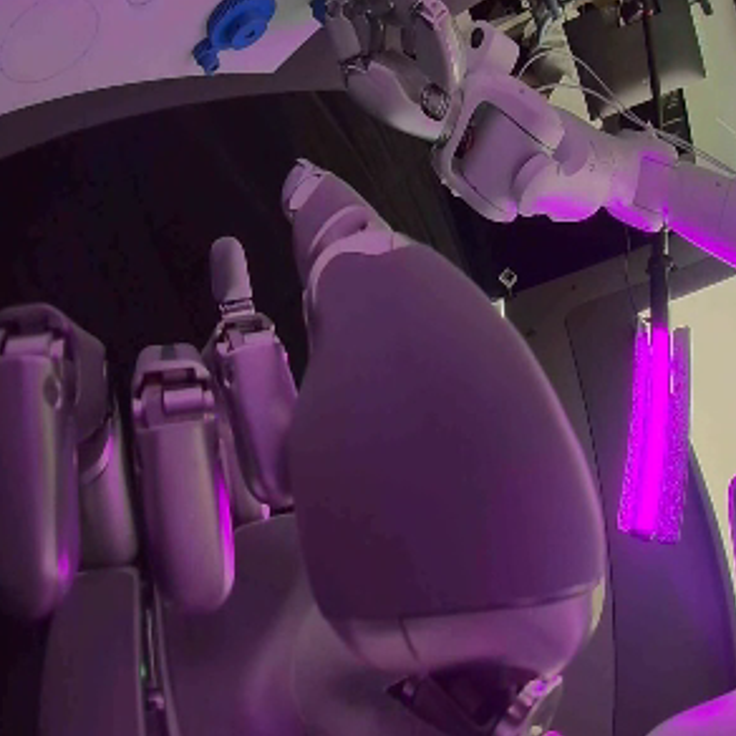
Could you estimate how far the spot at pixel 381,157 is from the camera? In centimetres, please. around 174.9 centimetres
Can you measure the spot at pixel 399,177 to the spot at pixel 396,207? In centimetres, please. around 18.2 centimetres
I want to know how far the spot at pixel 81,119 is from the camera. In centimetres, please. around 18.7 centimetres
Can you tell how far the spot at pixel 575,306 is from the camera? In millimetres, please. around 2166 millimetres
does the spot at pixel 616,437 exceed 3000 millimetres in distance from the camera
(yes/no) no
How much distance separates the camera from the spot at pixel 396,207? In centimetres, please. around 194.1 centimetres
